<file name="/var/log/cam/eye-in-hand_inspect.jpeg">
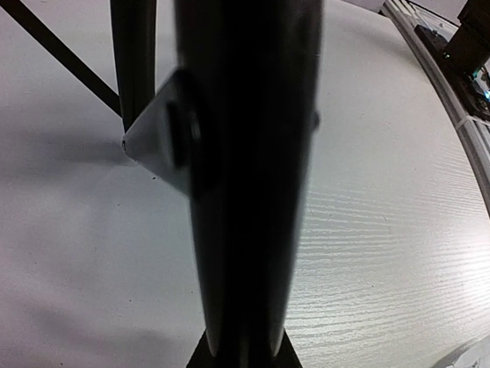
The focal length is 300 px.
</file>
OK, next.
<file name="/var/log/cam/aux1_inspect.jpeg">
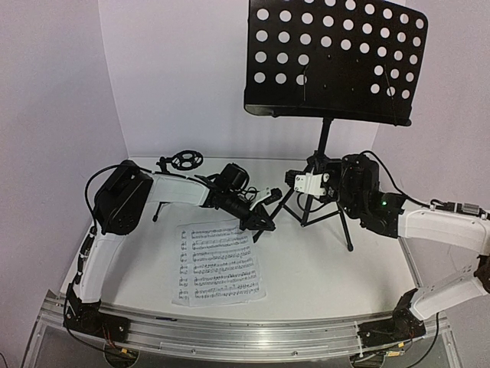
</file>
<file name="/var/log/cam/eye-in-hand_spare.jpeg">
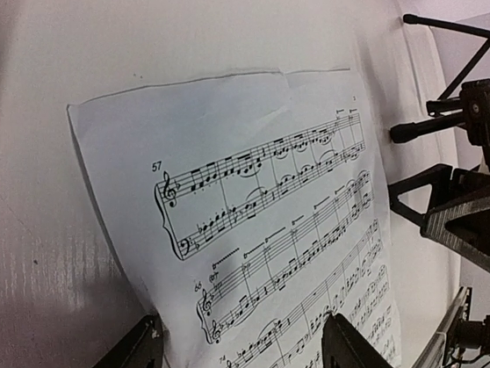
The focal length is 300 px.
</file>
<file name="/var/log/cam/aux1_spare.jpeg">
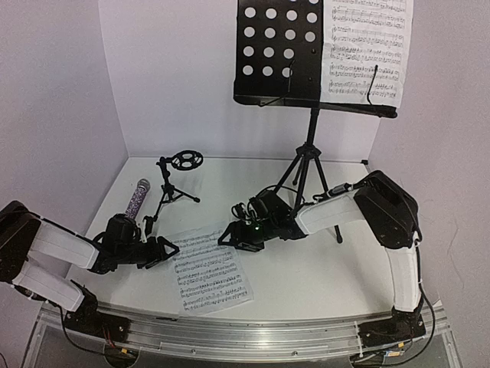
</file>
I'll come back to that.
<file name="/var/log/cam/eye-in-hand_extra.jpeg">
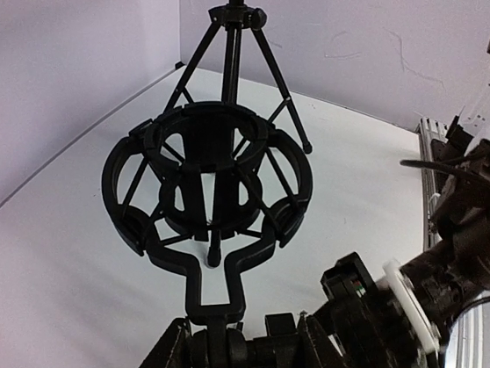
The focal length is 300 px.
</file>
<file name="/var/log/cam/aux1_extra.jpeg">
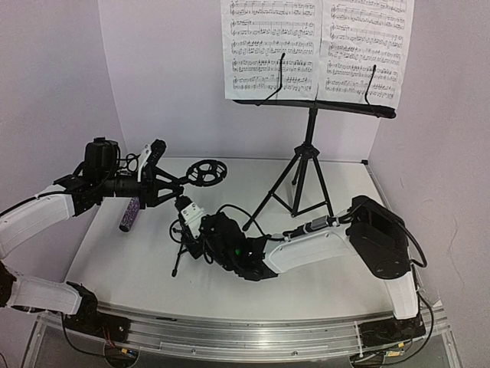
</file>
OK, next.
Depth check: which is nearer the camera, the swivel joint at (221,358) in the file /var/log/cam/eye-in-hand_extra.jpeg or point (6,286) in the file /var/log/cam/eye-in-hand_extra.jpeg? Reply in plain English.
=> Looks like the swivel joint at (221,358) in the file /var/log/cam/eye-in-hand_extra.jpeg.
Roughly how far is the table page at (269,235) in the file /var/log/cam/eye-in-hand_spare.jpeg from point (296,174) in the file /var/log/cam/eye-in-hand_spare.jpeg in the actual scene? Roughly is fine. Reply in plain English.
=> Estimated: 0.04 metres.
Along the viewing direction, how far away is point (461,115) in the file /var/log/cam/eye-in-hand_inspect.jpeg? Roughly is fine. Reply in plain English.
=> Around 0.30 metres.
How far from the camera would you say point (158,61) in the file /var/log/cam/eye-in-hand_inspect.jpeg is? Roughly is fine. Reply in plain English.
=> Estimated at 0.24 metres.
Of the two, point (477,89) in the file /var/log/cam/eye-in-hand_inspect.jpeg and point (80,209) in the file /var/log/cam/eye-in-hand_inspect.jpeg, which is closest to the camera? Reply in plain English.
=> Point (80,209) in the file /var/log/cam/eye-in-hand_inspect.jpeg is closer to the camera.
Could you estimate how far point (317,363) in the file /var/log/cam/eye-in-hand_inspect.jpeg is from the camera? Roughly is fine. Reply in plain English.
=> I'd say 0.14 metres.
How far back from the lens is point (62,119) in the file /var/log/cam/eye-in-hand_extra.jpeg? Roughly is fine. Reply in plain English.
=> Approximately 0.54 metres.
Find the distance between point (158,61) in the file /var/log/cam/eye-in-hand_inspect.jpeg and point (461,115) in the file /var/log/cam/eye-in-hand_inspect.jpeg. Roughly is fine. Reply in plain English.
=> They're about 0.35 metres apart.
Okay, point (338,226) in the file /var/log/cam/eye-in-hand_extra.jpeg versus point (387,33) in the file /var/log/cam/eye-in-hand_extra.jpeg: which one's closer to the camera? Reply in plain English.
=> Going with point (338,226) in the file /var/log/cam/eye-in-hand_extra.jpeg.
